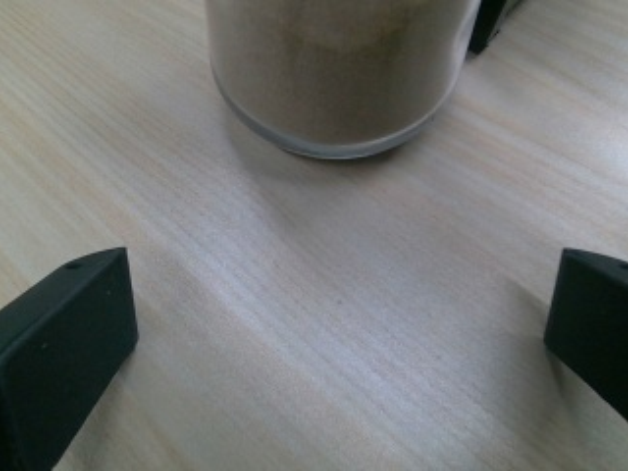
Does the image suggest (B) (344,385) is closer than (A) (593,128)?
Yes

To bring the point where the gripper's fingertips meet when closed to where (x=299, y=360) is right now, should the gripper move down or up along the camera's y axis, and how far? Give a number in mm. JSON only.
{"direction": "down", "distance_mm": 29}

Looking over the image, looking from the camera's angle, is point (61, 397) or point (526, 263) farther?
point (526, 263)

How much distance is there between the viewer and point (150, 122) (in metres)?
0.17

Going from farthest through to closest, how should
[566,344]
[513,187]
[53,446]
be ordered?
[513,187]
[566,344]
[53,446]

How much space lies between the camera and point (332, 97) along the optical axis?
0.13 m

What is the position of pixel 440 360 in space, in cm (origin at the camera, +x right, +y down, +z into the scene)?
(3.8, 3.8, 13.1)

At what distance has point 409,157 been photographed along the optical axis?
16.5cm

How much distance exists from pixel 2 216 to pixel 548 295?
0.19 meters

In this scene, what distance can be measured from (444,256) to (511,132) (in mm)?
65

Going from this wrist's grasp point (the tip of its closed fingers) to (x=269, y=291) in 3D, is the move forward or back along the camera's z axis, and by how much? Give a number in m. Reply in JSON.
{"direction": "forward", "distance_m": 0.025}

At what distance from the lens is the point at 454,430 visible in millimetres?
121

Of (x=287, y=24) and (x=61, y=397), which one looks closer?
(x=61, y=397)

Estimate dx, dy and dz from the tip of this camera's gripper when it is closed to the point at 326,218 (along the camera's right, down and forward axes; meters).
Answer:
(-0.001, -0.014, 0.039)

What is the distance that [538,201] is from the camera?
6.24 inches

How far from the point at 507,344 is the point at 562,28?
15.9 cm

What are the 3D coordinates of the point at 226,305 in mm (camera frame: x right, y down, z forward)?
(-28, 22, 135)

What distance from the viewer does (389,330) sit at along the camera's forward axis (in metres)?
0.13

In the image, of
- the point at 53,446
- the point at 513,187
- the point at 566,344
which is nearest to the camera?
the point at 53,446

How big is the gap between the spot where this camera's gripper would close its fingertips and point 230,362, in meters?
0.04

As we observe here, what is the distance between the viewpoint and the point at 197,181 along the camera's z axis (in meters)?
0.16

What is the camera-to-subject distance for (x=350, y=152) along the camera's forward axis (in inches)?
5.89

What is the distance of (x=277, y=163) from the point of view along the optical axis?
16.1 cm

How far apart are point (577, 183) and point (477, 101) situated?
51mm

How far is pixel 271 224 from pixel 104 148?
73 millimetres

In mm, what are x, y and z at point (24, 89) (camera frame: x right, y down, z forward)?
(-121, -61, 173)

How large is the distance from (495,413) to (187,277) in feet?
0.34
